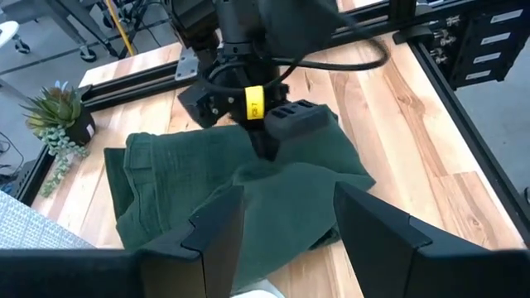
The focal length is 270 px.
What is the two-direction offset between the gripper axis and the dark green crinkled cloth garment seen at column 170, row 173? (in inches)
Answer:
5.5 inches to the left; 3.7 inches down
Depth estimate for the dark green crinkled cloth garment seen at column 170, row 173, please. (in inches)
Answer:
14.1 inches
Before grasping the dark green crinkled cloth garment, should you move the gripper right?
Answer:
no
